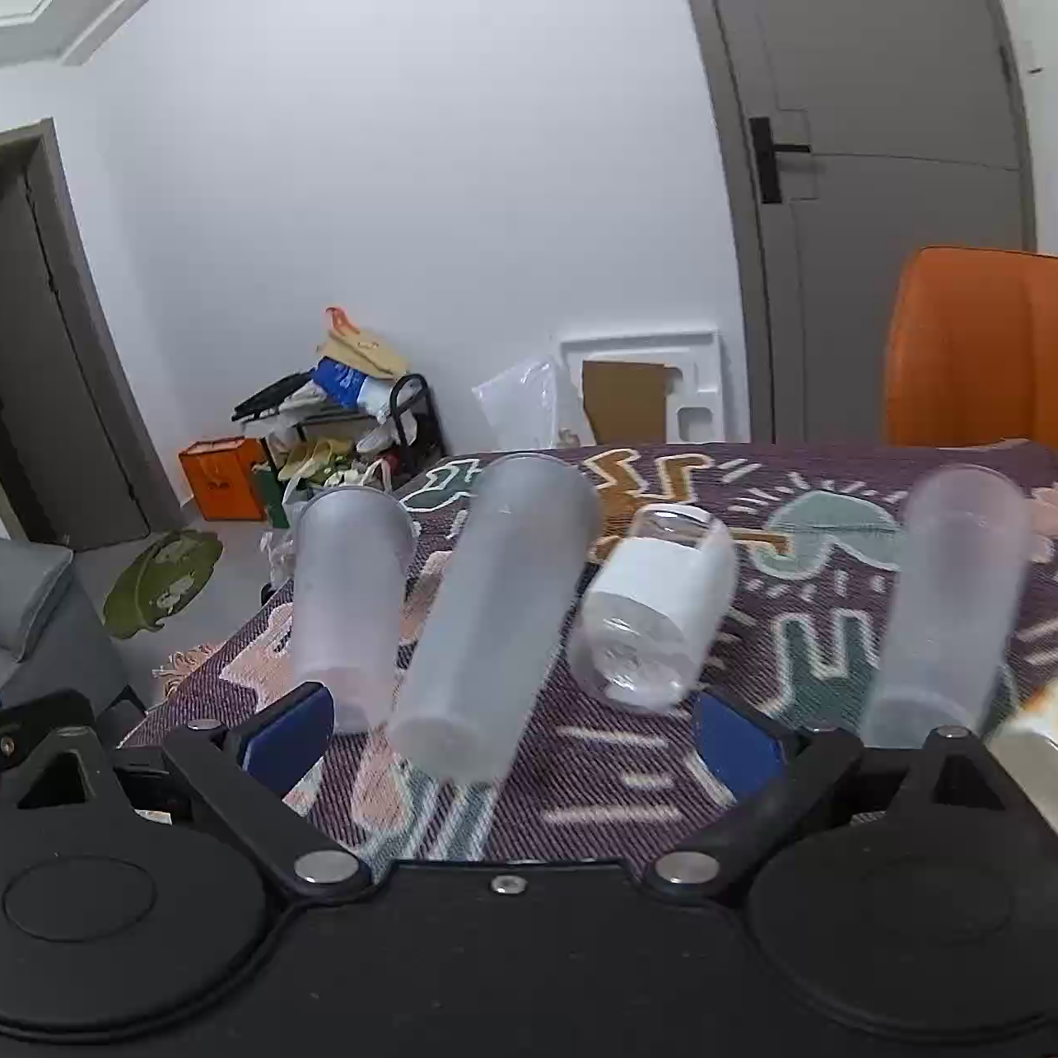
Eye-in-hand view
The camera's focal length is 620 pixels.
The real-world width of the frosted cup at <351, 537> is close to 6 centimetres.
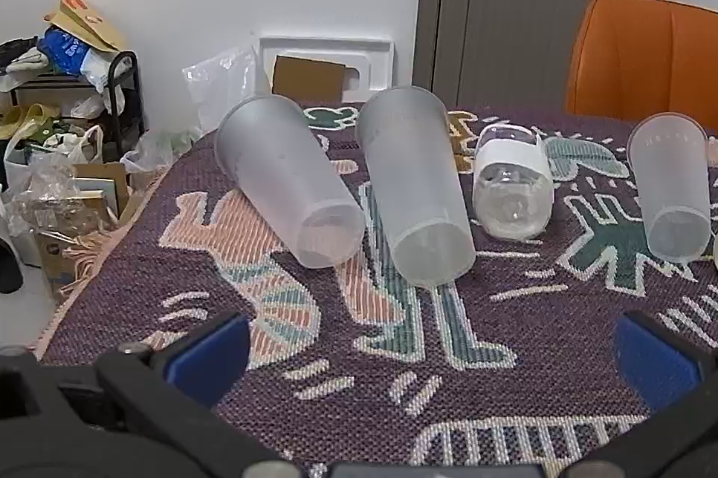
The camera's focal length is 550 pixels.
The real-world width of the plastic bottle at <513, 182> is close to 6 centimetres.
